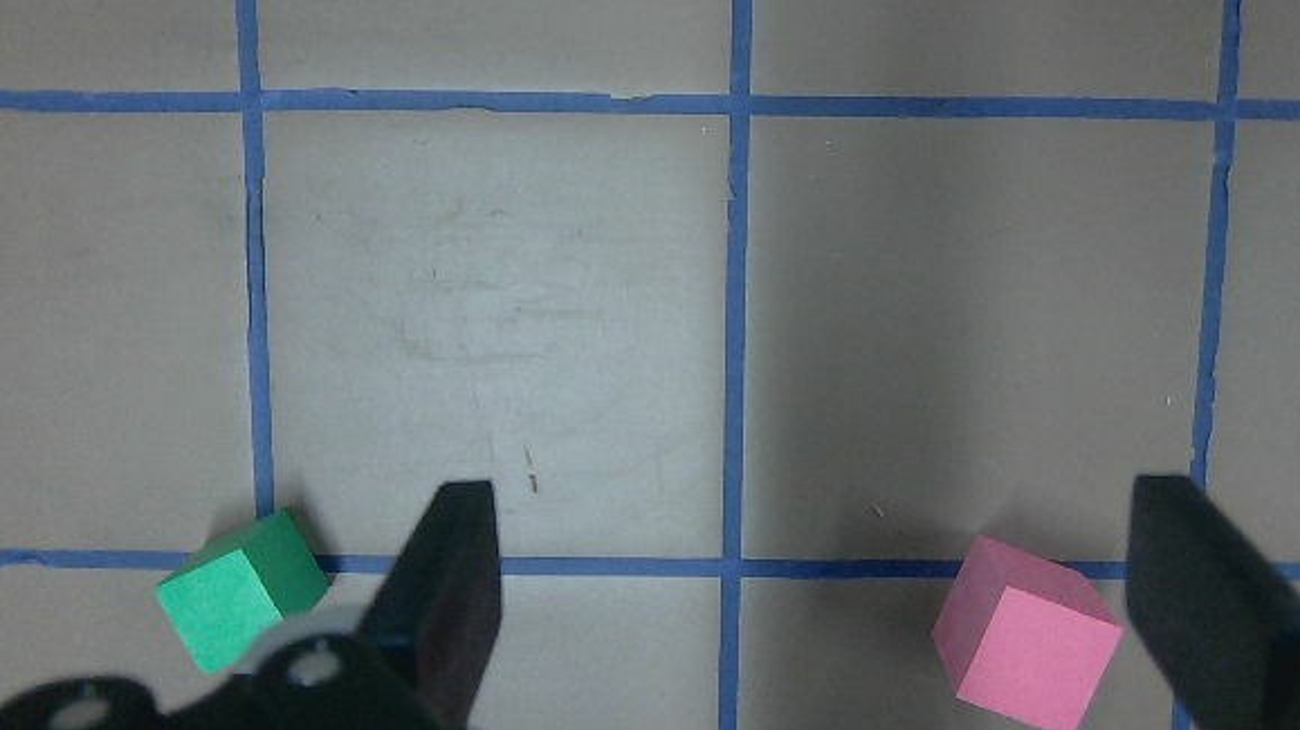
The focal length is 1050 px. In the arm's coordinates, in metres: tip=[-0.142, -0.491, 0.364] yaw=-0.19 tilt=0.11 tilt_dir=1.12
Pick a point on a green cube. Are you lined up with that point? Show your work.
Green cube: at (257, 578)
Spot straight below the gripper: (756, 249)
Gap right in the image ≈ -0.233 m
Gap up in the image ≈ -0.144 m
Image right, in the arm's axes = (cos(yaw), sin(yaw)) = (cos(-0.19), sin(-0.19)) = (0.982, -0.189)
Image up, in the arm's axes = (-sin(yaw), cos(yaw)) = (0.189, 0.982)
Move = gap right × image right + gap up × image up = -0.233 × (0.982, -0.189) + (-0.144) × (0.189, 0.982) = (-0.256, -0.097) m
Goal = tip + move = (-0.142, -0.491) + (-0.256, -0.097) = (-0.398, -0.588) m
Length of the move = √((-0.256)² + (-0.097)²) = 0.274 m
Lined up (within 0.02 m)? 0.274 ≥ 0.02, so no
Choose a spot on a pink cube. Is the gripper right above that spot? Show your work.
Pink cube: at (1024, 634)
Spot straight below the gripper: (756, 249)
Gap right in the image ≈ 0.119 m
Gap up in the image ≈ -0.173 m
Image right, in the arm's axes = (cos(yaw), sin(yaw)) = (cos(-0.19), sin(-0.19)) = (0.982, -0.189)
Image up, in the arm's axes = (-sin(yaw), cos(yaw)) = (0.189, 0.982)
Move = gap right × image right + gap up × image up = 0.119 × (0.982, -0.189) + (-0.173) × (0.189, 0.982) = (0.084, -0.192) m
Goal = tip + move = (-0.142, -0.491) + (0.084, -0.192) = (-0.058, -0.683) m
Length of the move = √(0.084² + (-0.192)²) = 0.210 m
Lined up (within 0.02 m)? 0.210 ≥ 0.02, so no
